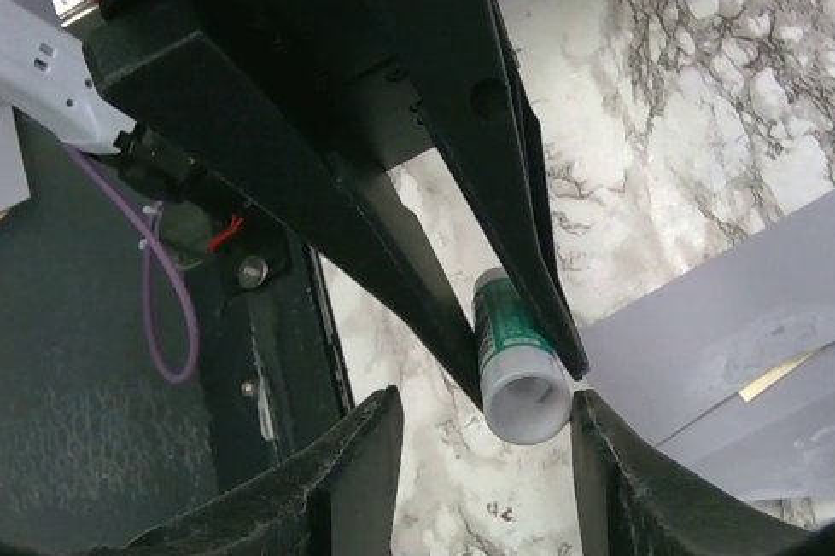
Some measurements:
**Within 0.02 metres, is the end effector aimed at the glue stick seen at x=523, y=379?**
yes

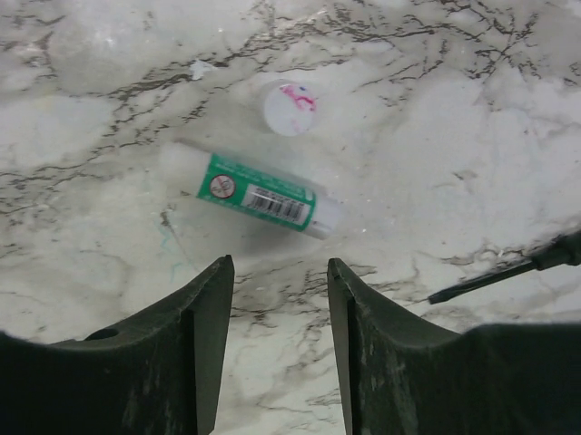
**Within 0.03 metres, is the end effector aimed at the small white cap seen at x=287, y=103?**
no

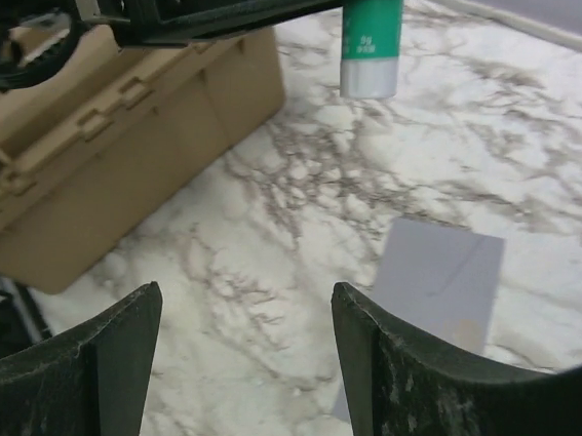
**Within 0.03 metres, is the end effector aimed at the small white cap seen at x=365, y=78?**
no

